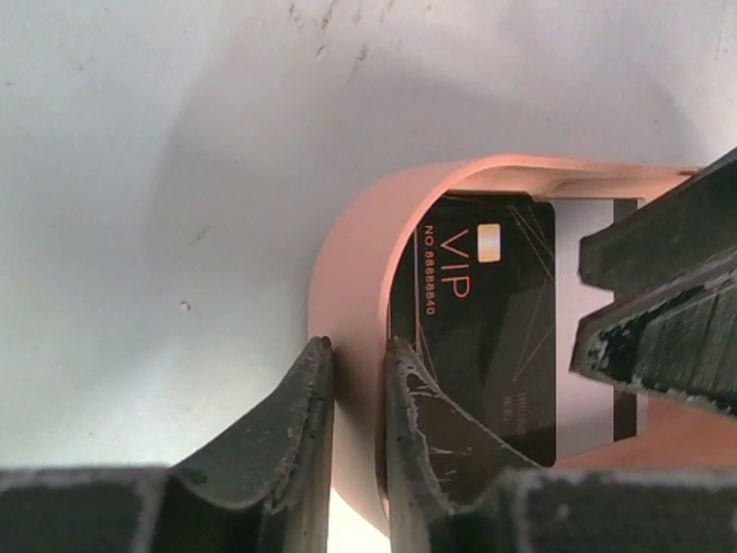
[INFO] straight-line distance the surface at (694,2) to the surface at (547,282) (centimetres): 14.5
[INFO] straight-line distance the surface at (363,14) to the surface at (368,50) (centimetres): 0.9
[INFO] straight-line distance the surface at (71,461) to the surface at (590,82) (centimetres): 19.8
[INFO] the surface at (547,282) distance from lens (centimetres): 20.3
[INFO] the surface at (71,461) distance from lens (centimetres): 14.1
